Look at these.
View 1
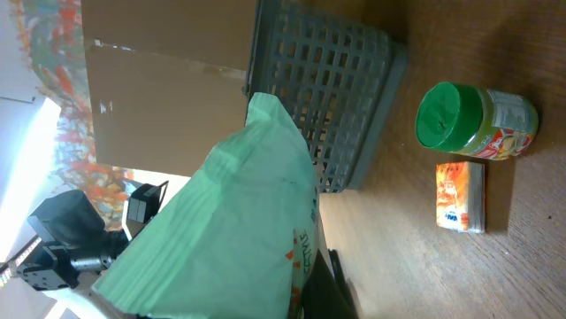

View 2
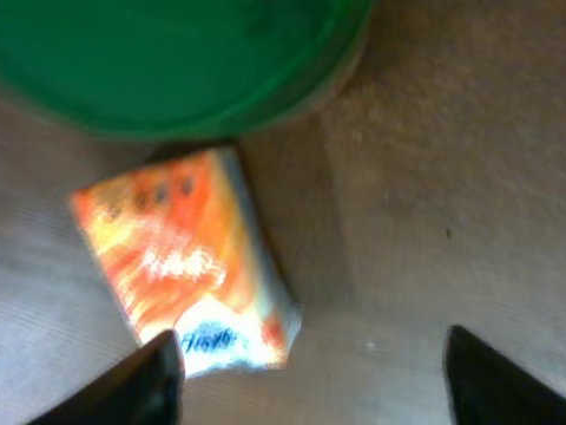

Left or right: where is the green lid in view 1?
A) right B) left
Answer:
A
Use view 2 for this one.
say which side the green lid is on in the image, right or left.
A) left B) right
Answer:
A
